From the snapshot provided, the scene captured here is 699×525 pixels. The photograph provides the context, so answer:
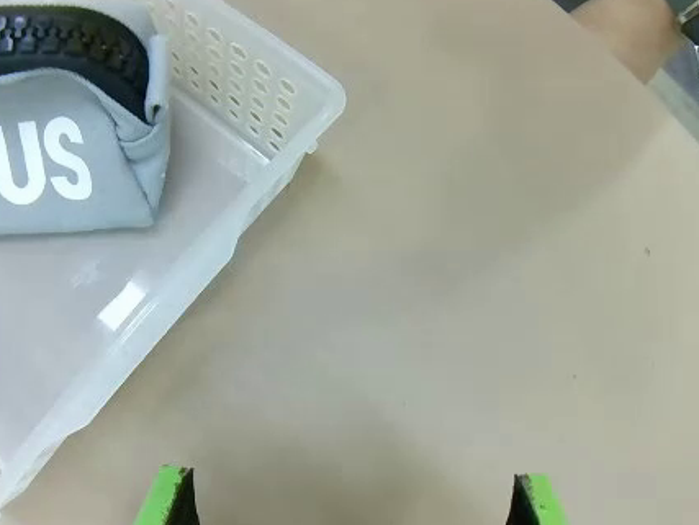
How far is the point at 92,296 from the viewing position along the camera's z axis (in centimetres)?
24.8

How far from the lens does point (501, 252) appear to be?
0.259 meters

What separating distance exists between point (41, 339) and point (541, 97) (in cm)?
26.4

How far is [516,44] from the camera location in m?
0.289

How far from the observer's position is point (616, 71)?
0.289 meters

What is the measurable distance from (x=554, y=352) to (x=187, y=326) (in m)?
0.160

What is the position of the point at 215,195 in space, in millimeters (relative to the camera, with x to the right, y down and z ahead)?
(-60, -31, 261)

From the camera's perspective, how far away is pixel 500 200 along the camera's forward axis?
0.878 feet

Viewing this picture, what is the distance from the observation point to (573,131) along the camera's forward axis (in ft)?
0.913

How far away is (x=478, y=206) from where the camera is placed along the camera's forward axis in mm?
265

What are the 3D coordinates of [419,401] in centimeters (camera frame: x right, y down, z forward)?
(3.0, 5.7, 24.3)

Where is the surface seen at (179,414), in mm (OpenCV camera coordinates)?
(-72, 64, 239)

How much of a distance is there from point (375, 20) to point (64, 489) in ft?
0.886

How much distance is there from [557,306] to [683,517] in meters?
0.121

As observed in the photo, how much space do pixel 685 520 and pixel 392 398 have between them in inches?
6.16

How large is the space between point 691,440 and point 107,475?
0.269 m

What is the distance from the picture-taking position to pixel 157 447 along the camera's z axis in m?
0.235

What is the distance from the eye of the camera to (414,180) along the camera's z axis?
0.874ft
